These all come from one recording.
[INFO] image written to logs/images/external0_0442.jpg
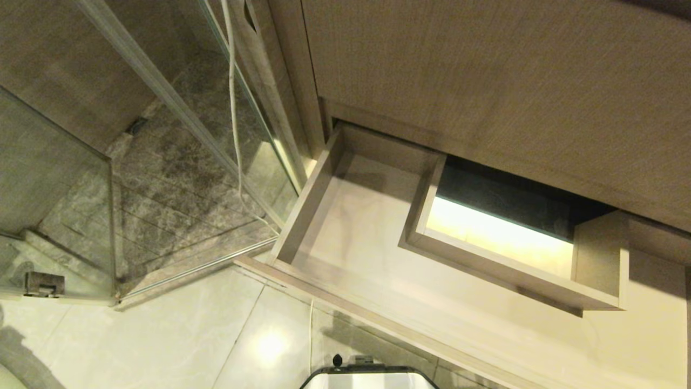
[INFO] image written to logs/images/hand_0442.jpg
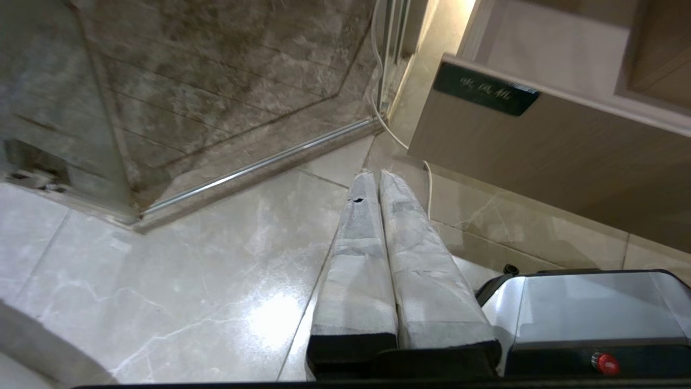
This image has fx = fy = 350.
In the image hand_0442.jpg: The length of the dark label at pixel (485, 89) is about 10 centimetres.
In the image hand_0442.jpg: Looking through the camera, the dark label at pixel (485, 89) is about 35 centimetres away.
